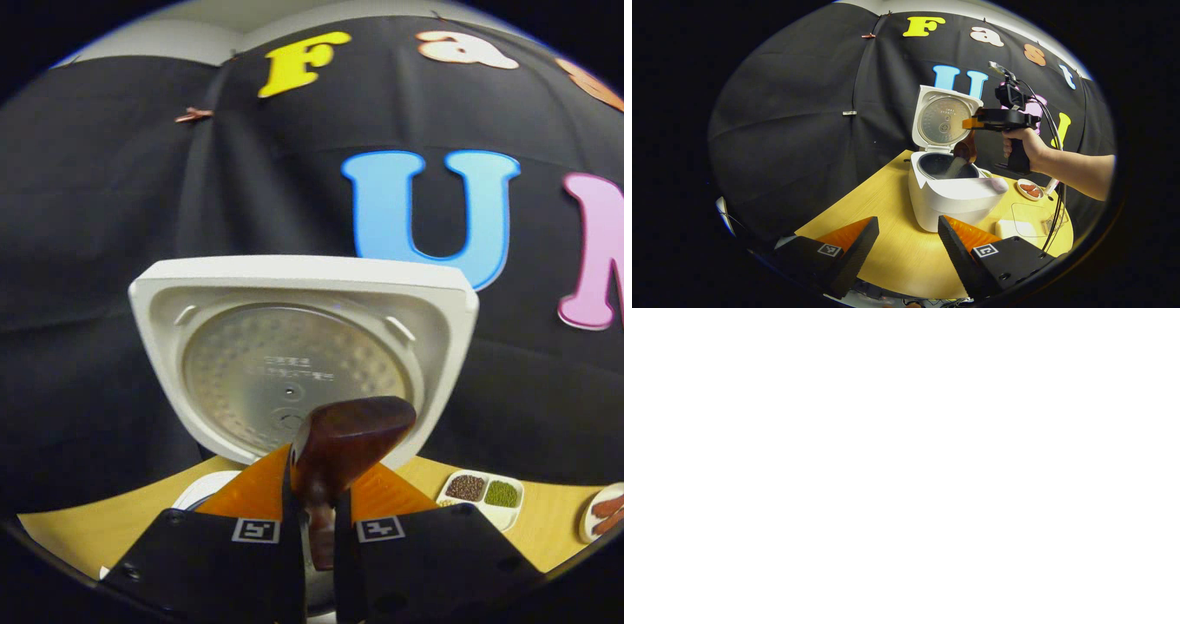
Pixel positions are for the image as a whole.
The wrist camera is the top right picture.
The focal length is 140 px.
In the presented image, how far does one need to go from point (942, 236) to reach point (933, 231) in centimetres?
24.2

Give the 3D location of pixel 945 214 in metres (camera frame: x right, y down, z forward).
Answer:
(0.087, 0.144, 0.272)

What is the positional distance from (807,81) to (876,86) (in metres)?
0.441

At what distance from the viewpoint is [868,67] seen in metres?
0.703

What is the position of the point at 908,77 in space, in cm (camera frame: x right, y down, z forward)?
(1.0, -56.3, 71.2)

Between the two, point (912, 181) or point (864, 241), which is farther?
point (912, 181)

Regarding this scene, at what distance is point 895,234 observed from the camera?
0.323 metres

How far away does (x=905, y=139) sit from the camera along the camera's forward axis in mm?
899

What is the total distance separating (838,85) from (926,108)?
1.951 ft

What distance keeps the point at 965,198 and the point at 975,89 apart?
0.720m

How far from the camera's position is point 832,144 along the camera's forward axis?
0.764m

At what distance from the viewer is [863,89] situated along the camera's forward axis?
30.17 inches

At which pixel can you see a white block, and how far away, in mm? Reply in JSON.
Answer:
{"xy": [1011, 226], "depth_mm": 291}

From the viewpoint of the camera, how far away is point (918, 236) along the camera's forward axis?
32.2cm

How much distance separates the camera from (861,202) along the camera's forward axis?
0.428m

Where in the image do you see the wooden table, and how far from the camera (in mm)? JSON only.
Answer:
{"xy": [888, 257], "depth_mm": 249}

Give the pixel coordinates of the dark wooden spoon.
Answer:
(964,150)

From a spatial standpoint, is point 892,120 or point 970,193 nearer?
point 970,193

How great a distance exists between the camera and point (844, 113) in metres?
0.754

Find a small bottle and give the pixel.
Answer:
(1050, 185)

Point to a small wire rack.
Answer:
[1048,226]

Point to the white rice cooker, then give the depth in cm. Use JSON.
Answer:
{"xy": [950, 201], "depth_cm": 25.1}

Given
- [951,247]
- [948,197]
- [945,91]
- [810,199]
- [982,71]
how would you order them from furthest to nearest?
[810,199]
[982,71]
[945,91]
[948,197]
[951,247]
